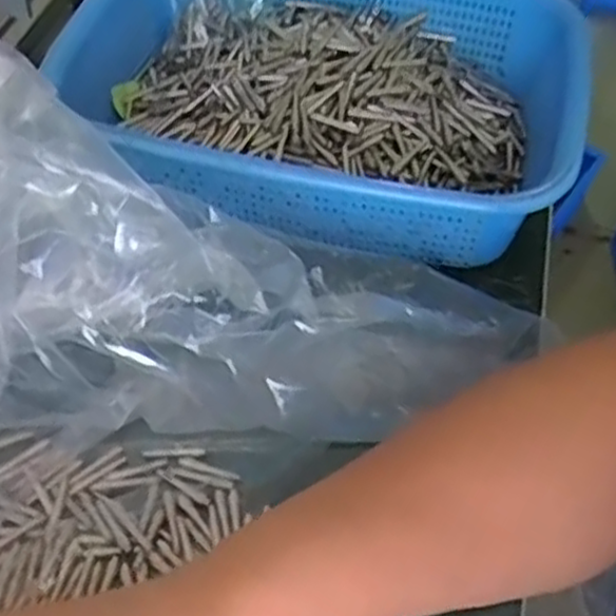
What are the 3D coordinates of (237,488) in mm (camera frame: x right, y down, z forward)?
(-31, 80, 356)

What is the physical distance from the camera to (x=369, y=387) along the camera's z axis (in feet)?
1.303

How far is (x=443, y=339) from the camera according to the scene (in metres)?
0.385

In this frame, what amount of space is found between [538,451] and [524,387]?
1.23 inches

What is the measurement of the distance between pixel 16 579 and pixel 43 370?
90 millimetres

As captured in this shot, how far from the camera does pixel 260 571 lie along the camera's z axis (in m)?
0.252

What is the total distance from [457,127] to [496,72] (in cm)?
7.3

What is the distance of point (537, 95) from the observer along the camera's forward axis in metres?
0.491

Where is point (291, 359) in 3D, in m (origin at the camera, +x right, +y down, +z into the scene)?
(-0.006, 0.020, 0.318)

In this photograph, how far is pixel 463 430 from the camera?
11.60 inches

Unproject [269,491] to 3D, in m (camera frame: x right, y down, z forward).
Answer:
(-0.017, 0.080, 0.355)

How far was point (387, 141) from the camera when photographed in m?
0.455

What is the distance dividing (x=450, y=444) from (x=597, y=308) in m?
1.273

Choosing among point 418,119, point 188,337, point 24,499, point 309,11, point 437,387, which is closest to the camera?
point 188,337

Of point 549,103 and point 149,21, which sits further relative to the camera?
point 149,21

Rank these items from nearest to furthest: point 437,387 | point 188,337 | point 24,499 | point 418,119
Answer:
point 188,337 → point 24,499 → point 437,387 → point 418,119

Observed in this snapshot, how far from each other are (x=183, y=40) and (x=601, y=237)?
120.9 centimetres

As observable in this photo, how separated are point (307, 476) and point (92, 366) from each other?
0.369ft

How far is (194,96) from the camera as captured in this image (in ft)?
1.608

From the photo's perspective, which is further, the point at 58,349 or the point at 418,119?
the point at 418,119

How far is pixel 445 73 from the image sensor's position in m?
0.499

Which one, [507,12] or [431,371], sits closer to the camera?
[431,371]

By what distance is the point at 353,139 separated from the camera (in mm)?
447
